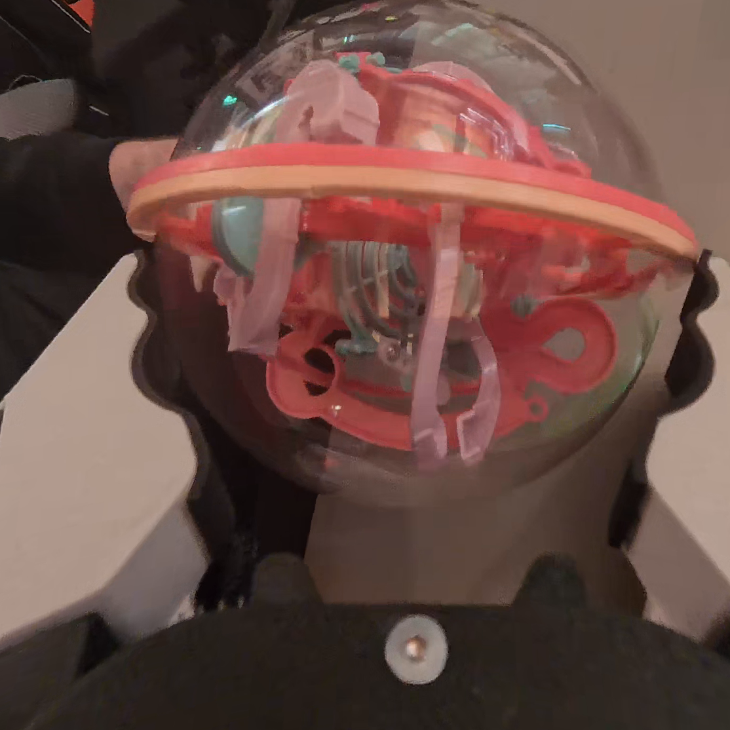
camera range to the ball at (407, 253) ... 11.4 cm
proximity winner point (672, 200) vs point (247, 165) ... Point (247, 165)
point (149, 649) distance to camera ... 5.7 cm
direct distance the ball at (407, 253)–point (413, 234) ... 0.9 cm
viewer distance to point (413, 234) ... 10.5 cm
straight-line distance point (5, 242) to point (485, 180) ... 37.9 cm
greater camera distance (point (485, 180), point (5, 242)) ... Point (5, 242)
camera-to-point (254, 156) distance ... 10.0 cm
